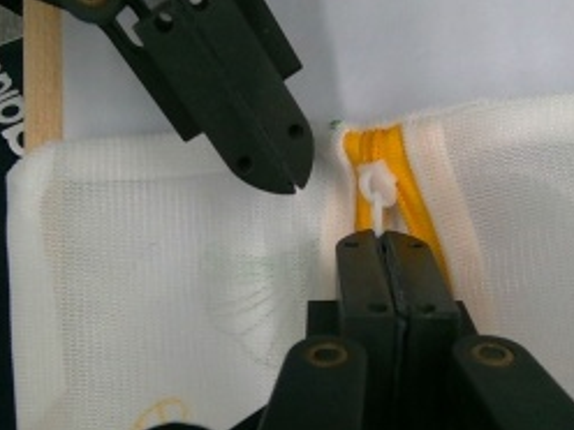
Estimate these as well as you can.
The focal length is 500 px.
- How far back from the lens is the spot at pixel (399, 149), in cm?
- 11.1 cm
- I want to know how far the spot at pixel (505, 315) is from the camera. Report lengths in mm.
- 107 mm
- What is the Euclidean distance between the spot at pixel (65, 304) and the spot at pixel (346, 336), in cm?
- 7.9 cm
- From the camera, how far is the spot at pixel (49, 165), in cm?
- 12.5 cm
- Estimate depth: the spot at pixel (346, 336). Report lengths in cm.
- 6.8 cm
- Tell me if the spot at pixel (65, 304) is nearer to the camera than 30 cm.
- yes
